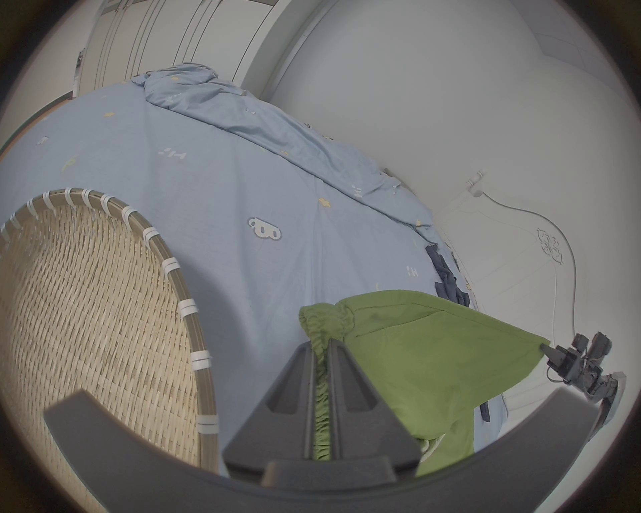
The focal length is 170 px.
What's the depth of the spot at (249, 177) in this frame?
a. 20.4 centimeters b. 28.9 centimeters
b
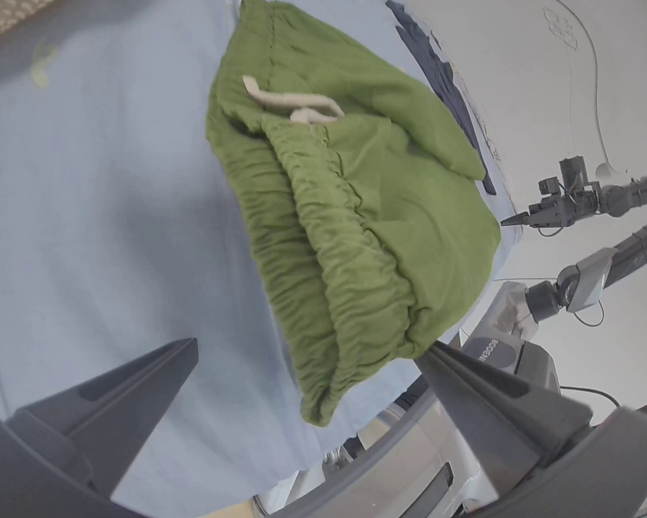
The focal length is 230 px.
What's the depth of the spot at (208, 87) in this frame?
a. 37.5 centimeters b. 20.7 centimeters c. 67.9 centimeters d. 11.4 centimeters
d
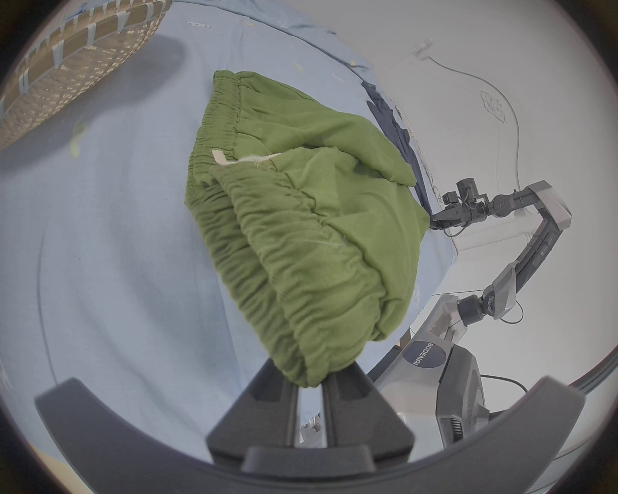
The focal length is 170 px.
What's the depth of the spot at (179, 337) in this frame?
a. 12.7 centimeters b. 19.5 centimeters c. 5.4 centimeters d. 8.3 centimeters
d
